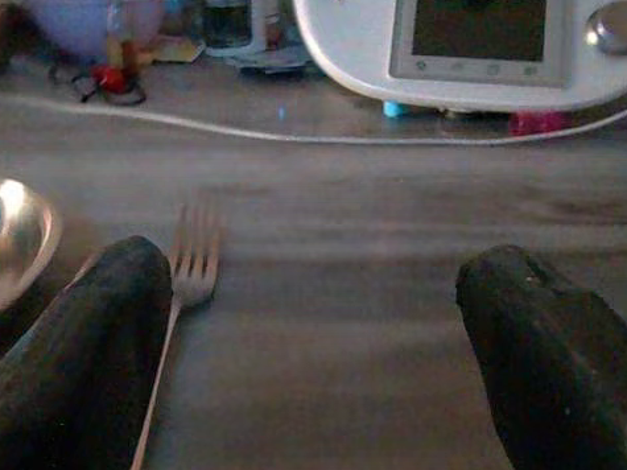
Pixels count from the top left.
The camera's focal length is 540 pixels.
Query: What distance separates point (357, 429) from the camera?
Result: 6.4 in
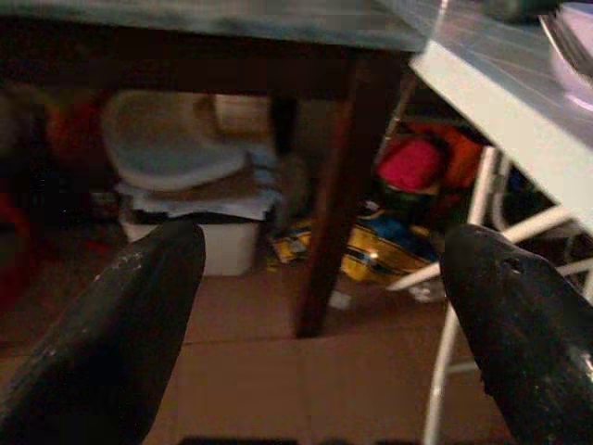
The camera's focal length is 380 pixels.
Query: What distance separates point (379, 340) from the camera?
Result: 36.5 in
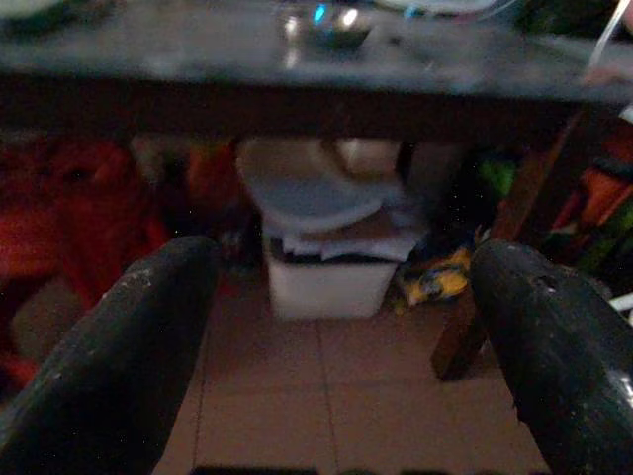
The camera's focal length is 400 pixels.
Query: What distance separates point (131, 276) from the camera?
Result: 2.9 in
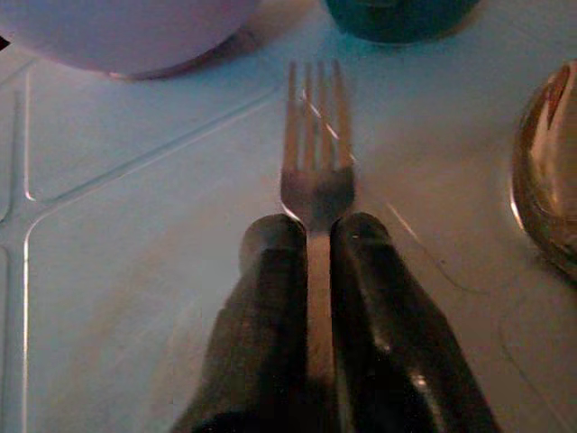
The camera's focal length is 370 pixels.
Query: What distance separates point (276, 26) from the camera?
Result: 6.7 in
